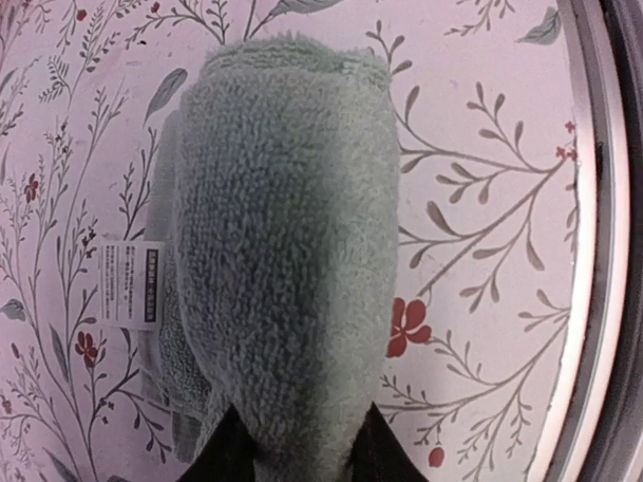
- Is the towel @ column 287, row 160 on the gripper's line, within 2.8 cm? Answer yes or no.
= No
